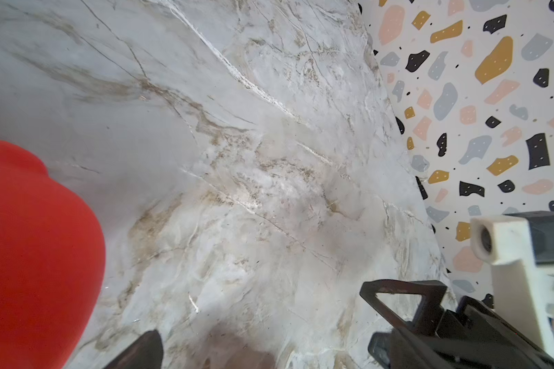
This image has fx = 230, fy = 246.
which way to nudge the arm for the red piggy bank at pixel column 15, row 263, left or right
Tell me briefly.
Answer:
Left, as far as I can tell.
Up or down, and how much, to bring the fingers in line with the red piggy bank at pixel column 15, row 263 in the wrist camera picture? Tell me briefly.
Answer:
Moving 0.032 m up aligns it.
please estimate depth for the red piggy bank at pixel column 15, row 263
Tell me briefly.
Answer:
That's 0.088 m.
